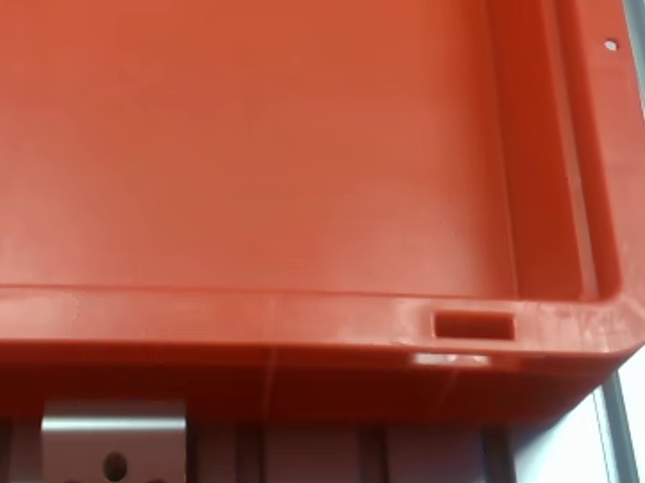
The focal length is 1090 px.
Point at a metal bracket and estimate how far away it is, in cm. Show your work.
Position in the image: (111, 453)
Endpoints: (43, 460), (184, 460)
Span in pixels = 184 − 43 = 141 px
Actual span ≈ 4.0 cm
Depth = focal length × actual span ÷ span in pixels = 1090 × 4.0 ÷ 141 = 30.9 cm
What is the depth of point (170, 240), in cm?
37.9
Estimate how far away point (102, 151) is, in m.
0.394
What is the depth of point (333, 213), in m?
0.389
